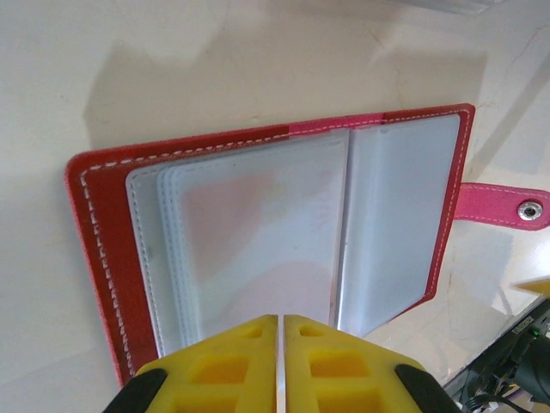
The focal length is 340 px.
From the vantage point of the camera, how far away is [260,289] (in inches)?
4.04

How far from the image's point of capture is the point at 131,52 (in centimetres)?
7.3

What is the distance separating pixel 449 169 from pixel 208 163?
116 millimetres

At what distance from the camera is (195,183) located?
0.080m

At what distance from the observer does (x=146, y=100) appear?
0.077m

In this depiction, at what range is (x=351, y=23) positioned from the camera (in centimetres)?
10.3

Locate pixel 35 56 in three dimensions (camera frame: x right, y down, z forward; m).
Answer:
(-0.046, -0.028, 0.064)

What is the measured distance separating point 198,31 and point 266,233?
54mm

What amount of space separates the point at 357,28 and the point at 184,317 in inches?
3.97

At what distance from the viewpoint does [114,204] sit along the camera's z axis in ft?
0.245

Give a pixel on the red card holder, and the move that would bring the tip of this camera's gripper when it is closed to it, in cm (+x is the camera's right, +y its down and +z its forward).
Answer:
[99,232], offset (-4.1, -2.9, -1.9)

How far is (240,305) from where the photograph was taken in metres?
0.100

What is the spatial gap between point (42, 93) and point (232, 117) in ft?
0.140

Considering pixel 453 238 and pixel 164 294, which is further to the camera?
pixel 453 238

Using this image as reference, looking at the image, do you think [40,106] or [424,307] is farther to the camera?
[424,307]

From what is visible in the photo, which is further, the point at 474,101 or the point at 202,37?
the point at 474,101

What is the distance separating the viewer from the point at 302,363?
6.5cm

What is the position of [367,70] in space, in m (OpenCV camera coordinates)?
(0.031, -0.046, 0.114)
